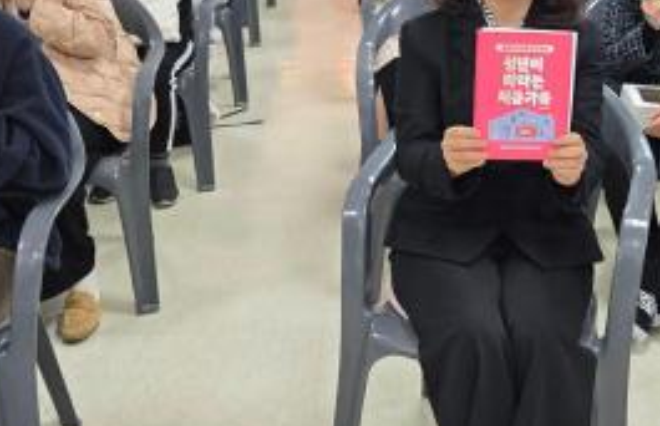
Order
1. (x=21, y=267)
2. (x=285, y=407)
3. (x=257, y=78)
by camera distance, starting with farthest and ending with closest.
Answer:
(x=257, y=78) > (x=285, y=407) > (x=21, y=267)

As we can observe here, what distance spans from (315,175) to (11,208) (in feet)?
6.65

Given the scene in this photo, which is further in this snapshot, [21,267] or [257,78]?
[257,78]

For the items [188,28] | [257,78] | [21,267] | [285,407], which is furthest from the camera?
[257,78]

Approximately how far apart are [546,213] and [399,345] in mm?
361

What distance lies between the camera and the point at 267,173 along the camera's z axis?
404cm

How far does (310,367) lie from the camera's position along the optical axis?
2727 millimetres

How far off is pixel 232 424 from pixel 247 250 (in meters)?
0.97

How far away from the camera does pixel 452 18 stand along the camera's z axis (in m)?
2.04

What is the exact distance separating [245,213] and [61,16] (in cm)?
103

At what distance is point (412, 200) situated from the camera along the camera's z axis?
2.07 m

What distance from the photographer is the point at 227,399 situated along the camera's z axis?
2.60 metres

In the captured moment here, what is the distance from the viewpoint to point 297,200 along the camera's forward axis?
12.4 feet

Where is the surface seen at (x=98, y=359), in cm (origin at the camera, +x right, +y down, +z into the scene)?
(-57, 36, 279)

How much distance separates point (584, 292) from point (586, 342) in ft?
0.34

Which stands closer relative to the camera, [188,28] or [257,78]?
[188,28]

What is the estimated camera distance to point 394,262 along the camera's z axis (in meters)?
2.03

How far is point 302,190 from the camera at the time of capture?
12.7ft

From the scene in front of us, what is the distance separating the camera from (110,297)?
10.2ft

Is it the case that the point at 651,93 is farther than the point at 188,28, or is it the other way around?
the point at 188,28

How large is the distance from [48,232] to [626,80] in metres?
1.71

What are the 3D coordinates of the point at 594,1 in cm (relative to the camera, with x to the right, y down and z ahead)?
(76, -61, 307)

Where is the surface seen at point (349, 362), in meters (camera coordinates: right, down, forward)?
(0.04, 0.27, 2.02)
